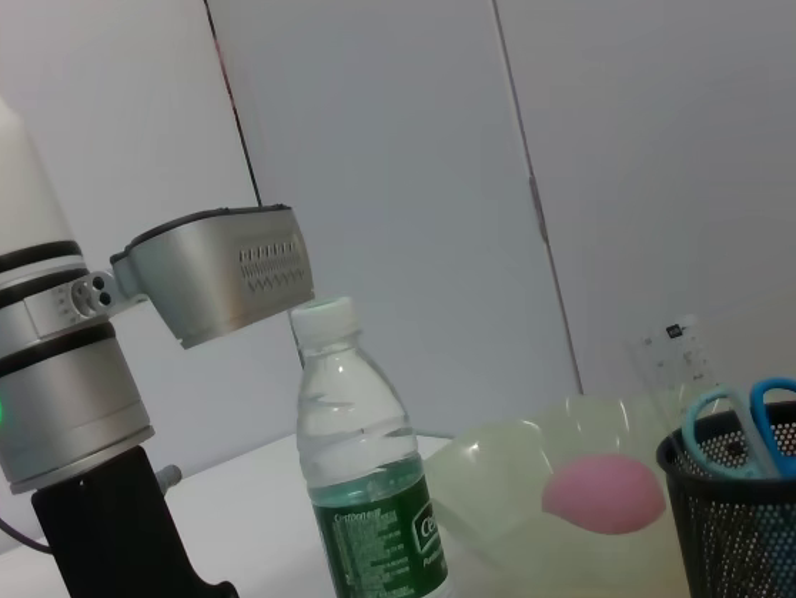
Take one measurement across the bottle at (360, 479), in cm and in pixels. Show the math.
Physical span ≈ 5.7 cm
Edge pixels: (310, 492), (421, 464)
Apparent span = √((421 − 310)² + (492 − 464)²) = 114 px
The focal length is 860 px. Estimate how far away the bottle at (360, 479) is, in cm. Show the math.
Distance = focal length × physical span / apparent span = 860 × 5.7 / 114 = 43.0 cm
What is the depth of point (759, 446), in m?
0.33
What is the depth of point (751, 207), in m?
0.50
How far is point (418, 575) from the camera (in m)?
0.42
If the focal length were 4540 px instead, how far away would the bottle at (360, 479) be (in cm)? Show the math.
Distance = focal length × physical span / apparent span = 4540 × 5.7 / 114 = 227.0 cm
